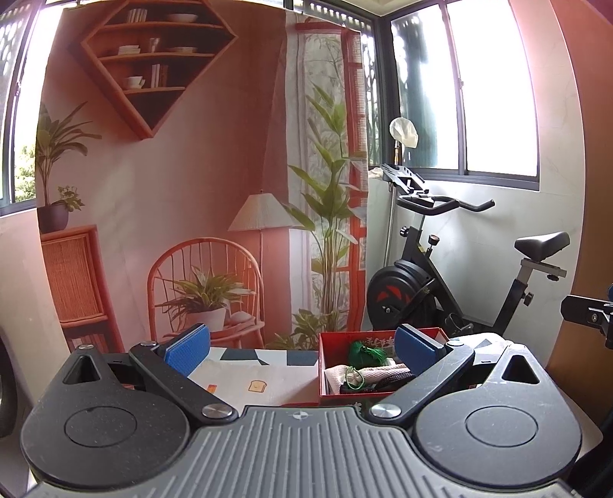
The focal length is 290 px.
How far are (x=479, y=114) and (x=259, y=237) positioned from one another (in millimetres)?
1407

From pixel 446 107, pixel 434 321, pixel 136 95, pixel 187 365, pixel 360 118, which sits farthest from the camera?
pixel 446 107

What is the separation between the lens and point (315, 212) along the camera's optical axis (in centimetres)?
109.0

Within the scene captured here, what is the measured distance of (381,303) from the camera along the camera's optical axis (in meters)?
1.56

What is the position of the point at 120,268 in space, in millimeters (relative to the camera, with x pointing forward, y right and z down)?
(767, -564, 30)

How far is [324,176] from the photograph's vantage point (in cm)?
107.7

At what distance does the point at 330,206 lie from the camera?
1.12m

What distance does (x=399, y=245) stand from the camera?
5.617 ft

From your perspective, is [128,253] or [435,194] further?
[435,194]

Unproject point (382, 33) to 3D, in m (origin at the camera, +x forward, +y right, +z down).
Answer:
(1.576, 0.604, -1.674)

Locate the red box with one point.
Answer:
[326,360]

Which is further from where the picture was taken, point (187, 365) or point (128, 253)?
point (128, 253)

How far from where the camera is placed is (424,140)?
165.2 centimetres

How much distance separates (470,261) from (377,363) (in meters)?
1.06

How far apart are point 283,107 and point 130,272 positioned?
76.6cm

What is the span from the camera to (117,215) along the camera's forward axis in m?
0.73

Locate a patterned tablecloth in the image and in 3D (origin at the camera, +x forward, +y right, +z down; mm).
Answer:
(260, 375), at (704, -105, 306)

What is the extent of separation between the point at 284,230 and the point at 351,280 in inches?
15.98

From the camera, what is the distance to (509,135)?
1.12m
